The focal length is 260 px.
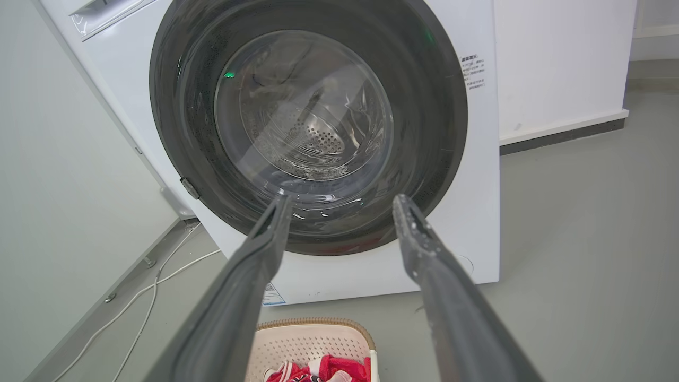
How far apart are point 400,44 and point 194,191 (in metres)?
0.429

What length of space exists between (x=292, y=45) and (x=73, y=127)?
114.4 centimetres

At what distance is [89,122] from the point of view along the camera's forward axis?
1041 mm

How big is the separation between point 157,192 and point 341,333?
1232 mm

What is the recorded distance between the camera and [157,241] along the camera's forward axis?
1249 millimetres

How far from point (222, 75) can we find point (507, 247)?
2.586 feet

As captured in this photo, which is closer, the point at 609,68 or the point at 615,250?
the point at 615,250

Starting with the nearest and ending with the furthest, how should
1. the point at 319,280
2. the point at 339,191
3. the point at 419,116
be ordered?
the point at 419,116 → the point at 339,191 → the point at 319,280

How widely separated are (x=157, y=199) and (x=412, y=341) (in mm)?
1313

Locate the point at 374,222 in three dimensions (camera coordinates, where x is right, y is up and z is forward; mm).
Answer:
(69, -64, 477)

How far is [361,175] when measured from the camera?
47.3cm

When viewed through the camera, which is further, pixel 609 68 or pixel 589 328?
pixel 609 68

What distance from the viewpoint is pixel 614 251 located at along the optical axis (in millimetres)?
587

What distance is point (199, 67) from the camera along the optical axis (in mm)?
389

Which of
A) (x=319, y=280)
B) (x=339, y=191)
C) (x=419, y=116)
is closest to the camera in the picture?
(x=419, y=116)

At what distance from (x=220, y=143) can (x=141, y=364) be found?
0.774 m

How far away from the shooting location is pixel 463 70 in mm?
362

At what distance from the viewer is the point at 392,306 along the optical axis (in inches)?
26.10

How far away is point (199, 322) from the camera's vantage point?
0.203ft

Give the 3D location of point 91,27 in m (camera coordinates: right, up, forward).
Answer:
(-0.389, 0.252, 0.392)

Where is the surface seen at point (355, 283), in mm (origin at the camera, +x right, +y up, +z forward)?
(45, -241, 650)

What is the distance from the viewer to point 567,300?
0.540 meters
